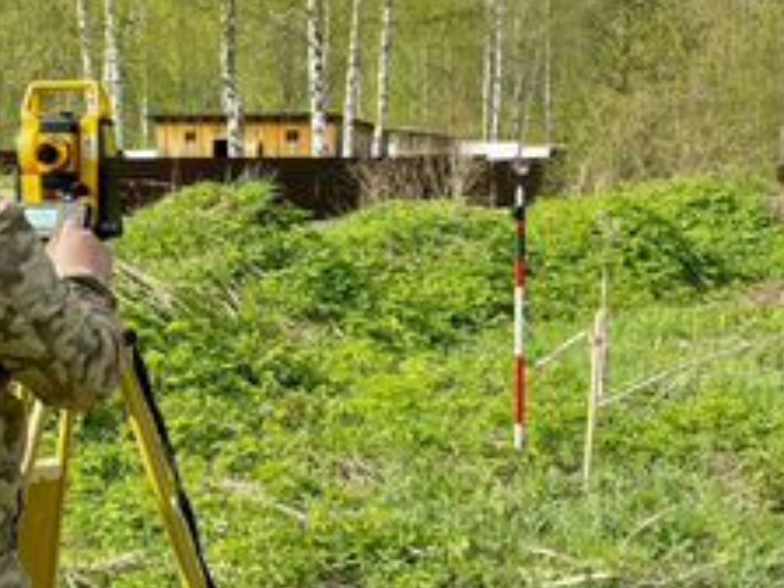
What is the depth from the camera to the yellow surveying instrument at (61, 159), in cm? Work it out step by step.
Edge pixels: (44, 79), (47, 237)
True size across the view: about 28.2 cm
Apparent size = sqrt((47 - 44)^2 + (237 - 79)^2) = 158 px
Focal length: about 1270 px
Depth = focal length * true size / apparent size = 1270 * 28.2 / 158 = 226.7 cm
